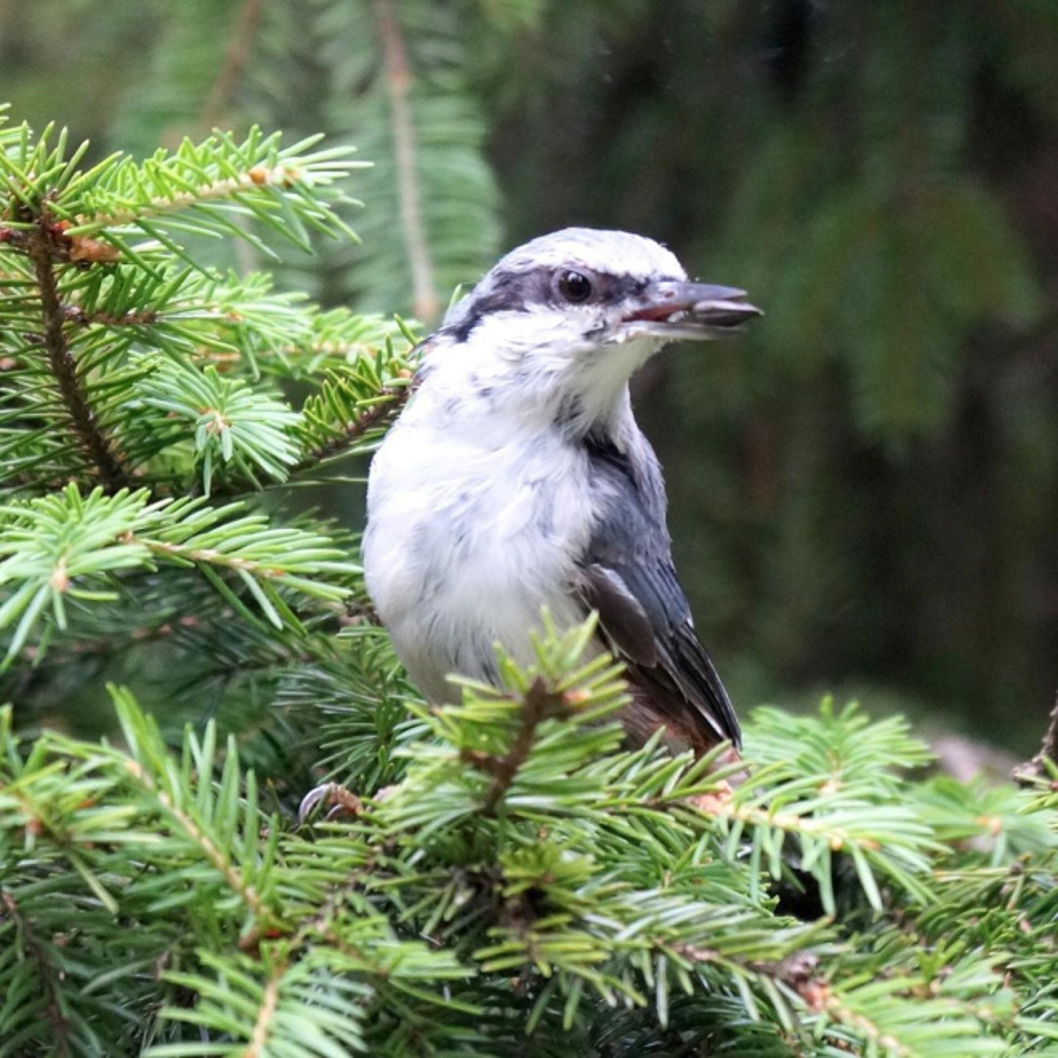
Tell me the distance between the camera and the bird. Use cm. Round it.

Approx. 36 centimetres

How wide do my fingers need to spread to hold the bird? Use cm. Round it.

Approx. 5 centimetres

